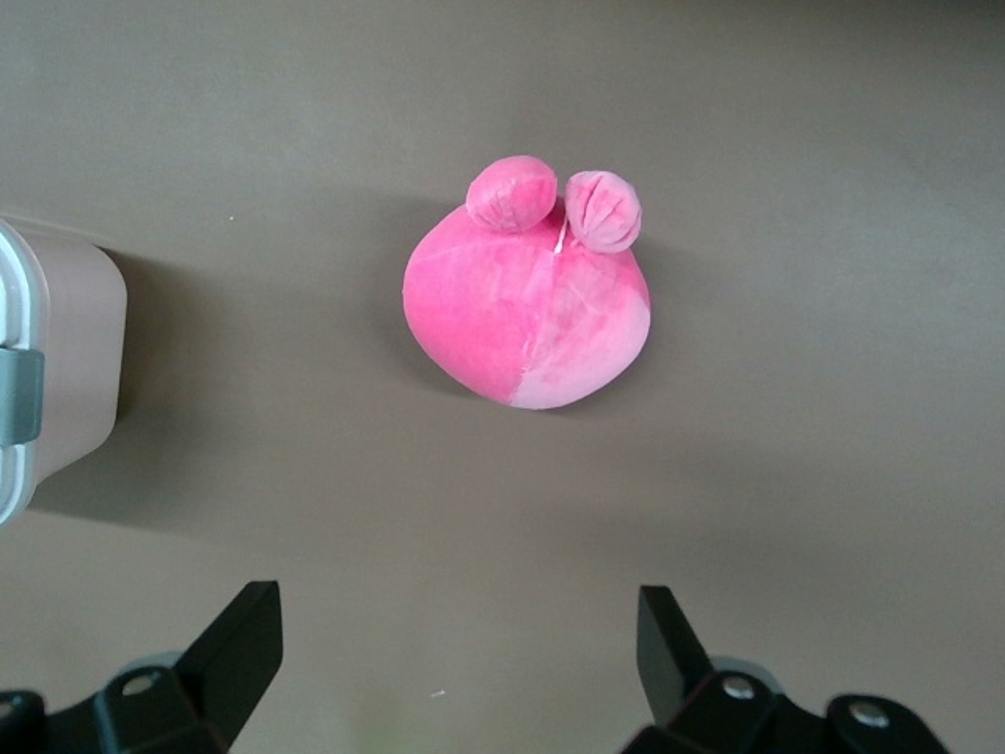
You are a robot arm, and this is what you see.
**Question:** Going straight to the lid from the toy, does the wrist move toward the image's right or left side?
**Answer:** left

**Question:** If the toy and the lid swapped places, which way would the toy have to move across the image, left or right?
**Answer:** left

